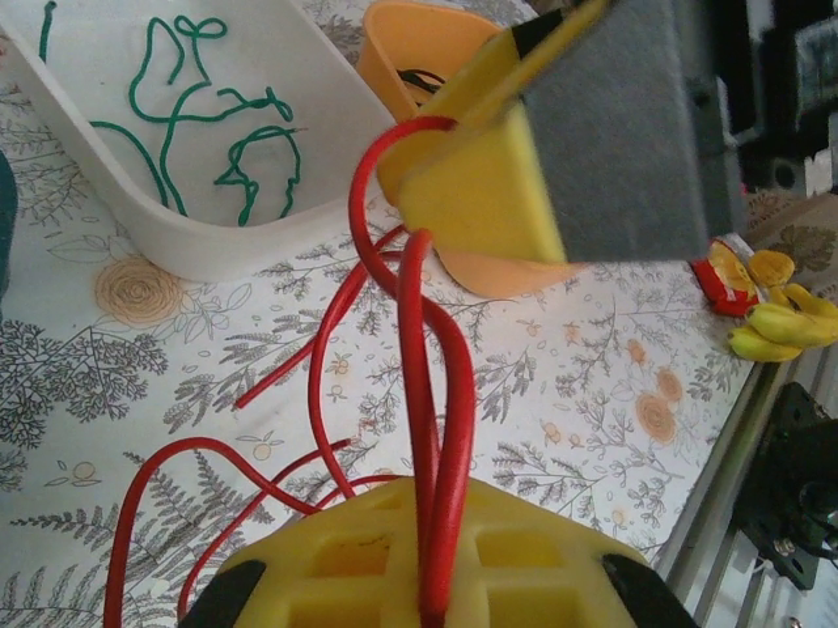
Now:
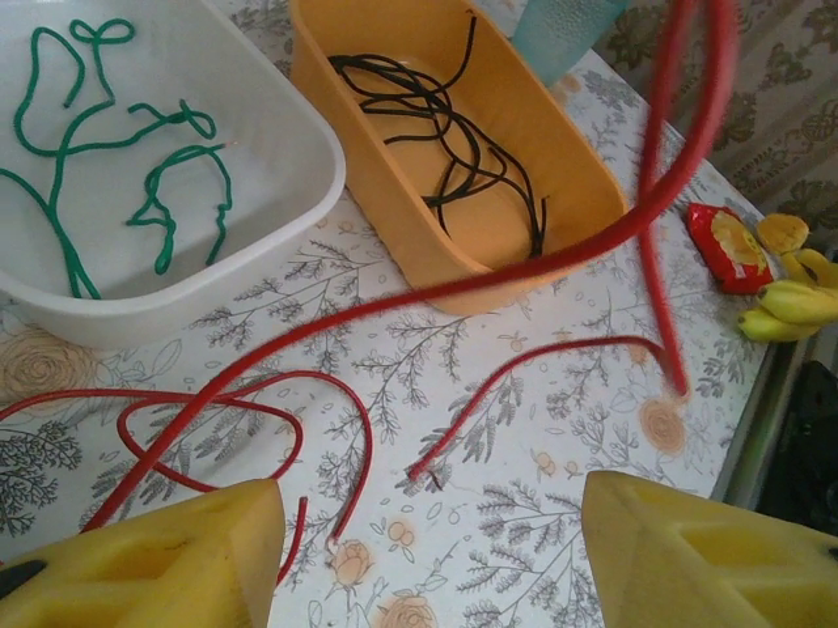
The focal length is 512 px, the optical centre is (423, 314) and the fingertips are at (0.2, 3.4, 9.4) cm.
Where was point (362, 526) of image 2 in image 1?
[394, 459]
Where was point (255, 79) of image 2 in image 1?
[335, 75]
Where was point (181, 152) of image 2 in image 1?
[262, 131]
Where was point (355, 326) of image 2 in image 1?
[396, 294]
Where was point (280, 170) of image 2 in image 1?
[344, 156]
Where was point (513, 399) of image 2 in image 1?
[527, 375]
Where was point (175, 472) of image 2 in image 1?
[241, 390]
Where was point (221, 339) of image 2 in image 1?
[284, 288]
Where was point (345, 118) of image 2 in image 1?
[407, 117]
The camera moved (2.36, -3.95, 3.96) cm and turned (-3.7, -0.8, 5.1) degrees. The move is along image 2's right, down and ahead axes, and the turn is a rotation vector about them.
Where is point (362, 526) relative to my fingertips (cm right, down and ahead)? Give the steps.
Same point in image 1: (394, 459)
Lens distortion: small
With the camera's turn undone = (394, 459) rotated by (3.7, 0.8, -5.1) degrees = (413, 425)
Disparity in y = 425 − 526 = -101 px
Pixels from centre = 425 − 314 = 111 px
Depth = (focal length × move down − pixels from centre × move ahead) ÷ disparity = (512 × (-3.95) − 111 × 3.96) ÷ (-101) = (-2022.4 − 439.56) ÷ (-101) = -2461.96 ÷ (-101) = 24.4 cm
Right of the camera = (x − centre x) × depth ÷ focal length = (362 − 423) × 24.4 ÷ 512 = -2.9 cm
Down from the camera = (y − centre y) × depth ÷ focal length = (526 − 314) × 24.4 ÷ 512 = 10.1 cm
From the fingertips = (right, down, depth) − fingertips = (-2.9, 10.1, 24.4) − (0.2, 3.4, 9.4) = (-3.1, 6.7, 15.0) cm
Between the fingers? no
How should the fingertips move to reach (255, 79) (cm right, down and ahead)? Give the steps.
Same point in image 1: (335, 75)
Lens distortion: small
With the camera's turn undone = (335, 75) rotated by (3.7, 0.8, -5.1) degrees = (317, 43)
Disparity in x = 317 − 255 = 62 px
Pixels from centre = 317 − 423 = -106 px
Depth = (focal length × move right − pixels from centre × move ahead) ÷ disparity = (512 × 2.36 − (-106) × 3.96) ÷ 62 = (1208.32 − (-419.76)) ÷ 62 = 1628.08 ÷ 62 = 26.3 cm
Right of the camera = (x − centre x) × depth ÷ focal length = (255 − 423) × 26.3 ÷ 512 = -8.6 cm
Down from the camera = (y − centre y) × depth ÷ focal length = (79 − 314) × 26.3 ÷ 512 = -12.1 cm
From the fingertips = (right, down, depth) − fingertips = (-8.6, -12.1, 26.3) − (0.2, 3.4, 9.4) = (-8.8, -15.5, 16.9) cm
Between the fingers? no
